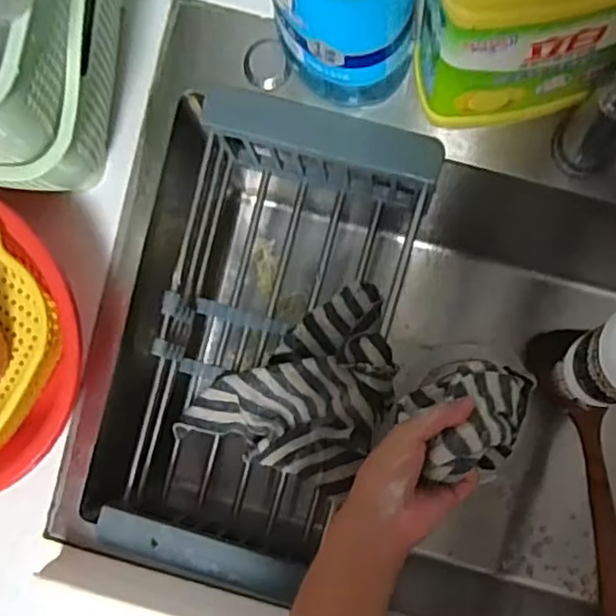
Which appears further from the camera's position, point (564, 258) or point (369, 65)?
point (564, 258)

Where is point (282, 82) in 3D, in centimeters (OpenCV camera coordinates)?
(-1.8, -16.6, 55.4)

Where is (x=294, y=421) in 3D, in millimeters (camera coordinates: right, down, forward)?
(-12, 110, 574)

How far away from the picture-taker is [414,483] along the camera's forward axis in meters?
0.39

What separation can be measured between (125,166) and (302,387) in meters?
0.23

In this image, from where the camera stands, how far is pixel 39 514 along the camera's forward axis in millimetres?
500

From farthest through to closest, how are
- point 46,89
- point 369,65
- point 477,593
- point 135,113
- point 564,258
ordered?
1. point 564,258
2. point 477,593
3. point 135,113
4. point 369,65
5. point 46,89

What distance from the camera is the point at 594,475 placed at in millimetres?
564

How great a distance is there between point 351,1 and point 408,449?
270 mm

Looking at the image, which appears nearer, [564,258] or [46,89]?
[46,89]

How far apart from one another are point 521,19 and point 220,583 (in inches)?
17.21

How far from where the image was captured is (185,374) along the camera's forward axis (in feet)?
1.93

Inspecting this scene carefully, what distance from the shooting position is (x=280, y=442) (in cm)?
56.8

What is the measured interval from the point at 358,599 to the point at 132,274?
32.5 cm

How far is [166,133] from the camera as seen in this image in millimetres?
551

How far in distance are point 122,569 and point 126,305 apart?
22.8cm

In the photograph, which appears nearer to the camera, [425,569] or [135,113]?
[135,113]

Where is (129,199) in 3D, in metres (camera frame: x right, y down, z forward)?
(-0.142, -0.077, 0.546)

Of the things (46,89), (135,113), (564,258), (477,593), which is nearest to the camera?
(46,89)

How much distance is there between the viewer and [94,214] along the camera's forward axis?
21.57 inches

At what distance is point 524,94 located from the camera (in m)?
0.46

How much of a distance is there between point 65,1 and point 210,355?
11.12 inches

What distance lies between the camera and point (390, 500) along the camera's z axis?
14.86 inches
